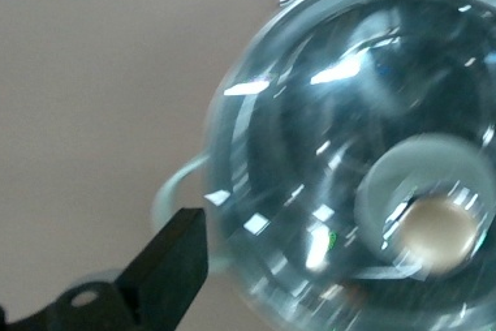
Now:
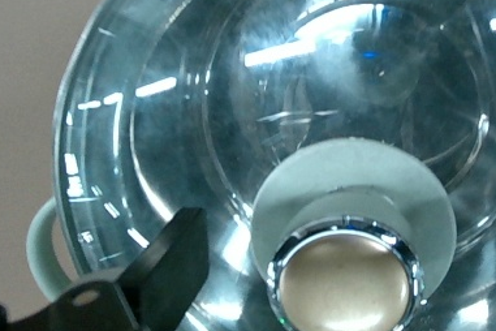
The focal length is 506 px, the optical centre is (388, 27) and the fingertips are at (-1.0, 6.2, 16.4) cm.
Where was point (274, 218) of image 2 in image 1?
[379, 187]
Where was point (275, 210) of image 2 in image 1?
[383, 183]
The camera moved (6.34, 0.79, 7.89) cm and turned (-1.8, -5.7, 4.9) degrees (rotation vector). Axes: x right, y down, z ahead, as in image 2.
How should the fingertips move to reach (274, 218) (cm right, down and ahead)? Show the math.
In image 1: (379, 187)
Lens distortion: small
Corrected for the turn = (379, 187) rotated by (1.8, 5.7, -4.9) degrees = (442, 168)
Disparity in x = 442 - 274 = 168 px
Pixels from centre = 442 - 388 = 54 px
Depth = (focal length * move right - pixels from centre * move ahead) / disparity = (506 * 6.34 - 54 * 7.89) / 168 = (3208.04 - 426.06) / 168 = 2781.98 / 168 = 16.6 cm
Right of the camera = (x - centre x) * depth / focal length = (274 - 388) * 16.6 / 506 = -3.7 cm
Down from the camera = (y - centre y) * depth / focal length = (218 - 27) * 16.6 / 506 = 6.3 cm
From the fingertips = (right, down, depth) - fingertips = (-3.7, 6.3, 16.6) - (-1.0, 6.2, 16.4) = (-2.7, 0.1, 0.2) cm
Between the fingers? maybe
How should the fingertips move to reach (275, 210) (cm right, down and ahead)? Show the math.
In image 1: (383, 183)
Lens distortion: small
Corrected for the turn = (383, 183) rotated by (1.8, 5.7, -4.9) degrees = (446, 164)
Disparity in x = 446 - 275 = 171 px
Pixels from centre = 446 - 388 = 58 px
Depth = (focal length * move right - pixels from centre * move ahead) / disparity = (506 * 6.34 - 58 * 7.89) / 171 = (3208.04 - 457.62) / 171 = 2750.42 / 171 = 16.1 cm
Right of the camera = (x - centre x) * depth / focal length = (275 - 388) * 16.1 / 506 = -3.6 cm
Down from the camera = (y - centre y) * depth / focal length = (210 - 27) * 16.1 / 506 = 5.8 cm
From the fingertips = (right, down, depth) - fingertips = (-3.6, 5.8, 16.1) - (-1.0, 6.2, 16.4) = (-2.6, -0.4, -0.3) cm
Between the fingers? maybe
